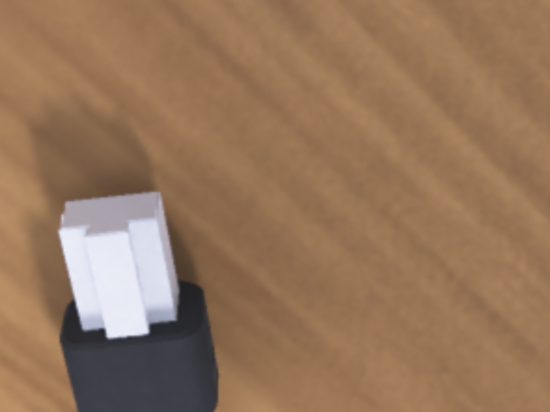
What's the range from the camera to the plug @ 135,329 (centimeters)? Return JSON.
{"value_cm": 16.5}
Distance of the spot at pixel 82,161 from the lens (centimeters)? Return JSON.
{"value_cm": 16.6}
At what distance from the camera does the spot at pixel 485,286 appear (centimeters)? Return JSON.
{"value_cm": 17.6}
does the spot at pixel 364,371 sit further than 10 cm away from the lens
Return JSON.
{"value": true}
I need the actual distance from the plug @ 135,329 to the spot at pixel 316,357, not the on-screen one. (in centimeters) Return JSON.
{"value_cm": 2.9}
